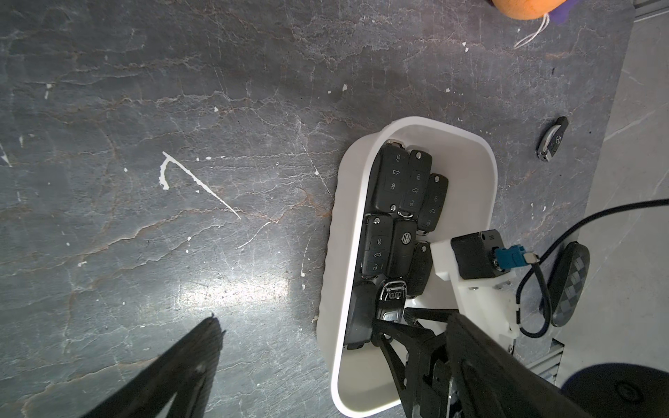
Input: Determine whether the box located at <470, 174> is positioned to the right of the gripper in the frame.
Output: yes
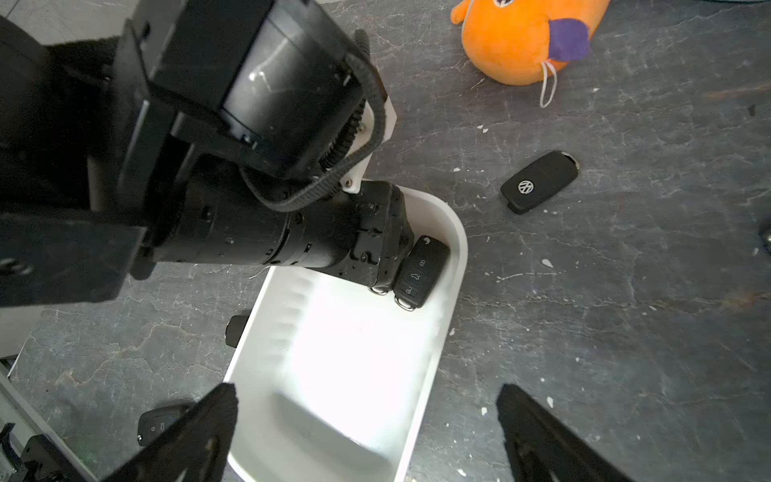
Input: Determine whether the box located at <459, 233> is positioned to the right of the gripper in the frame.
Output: yes
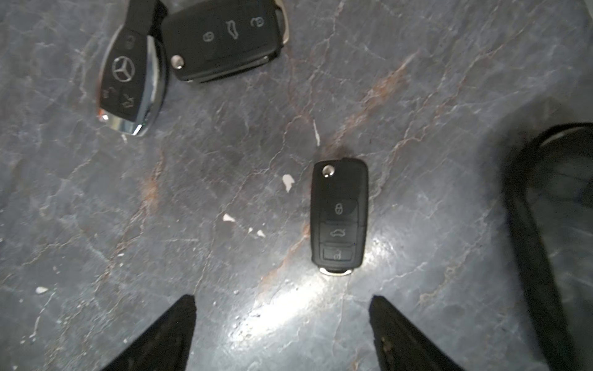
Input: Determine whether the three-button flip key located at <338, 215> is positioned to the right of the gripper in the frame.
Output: yes
